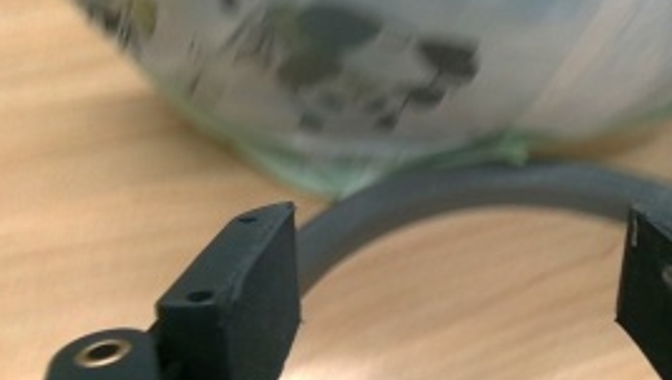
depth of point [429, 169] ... 26 centimetres
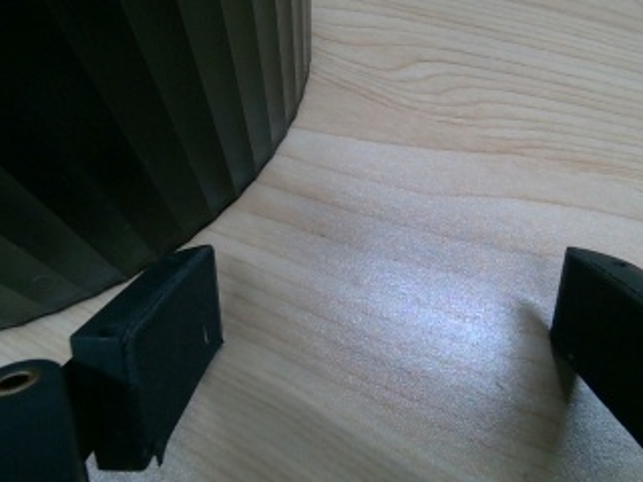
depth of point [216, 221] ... 12 centimetres
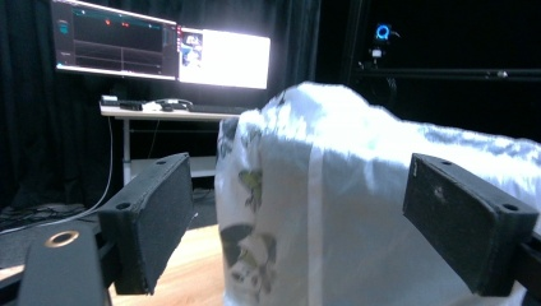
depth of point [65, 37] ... 143 centimetres
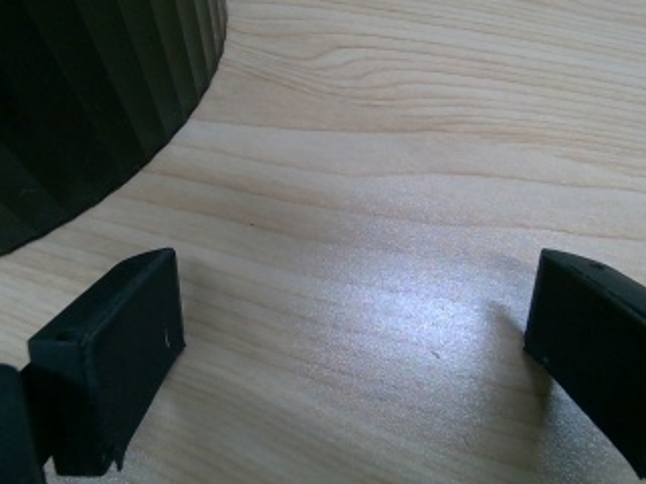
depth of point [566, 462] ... 9 centimetres
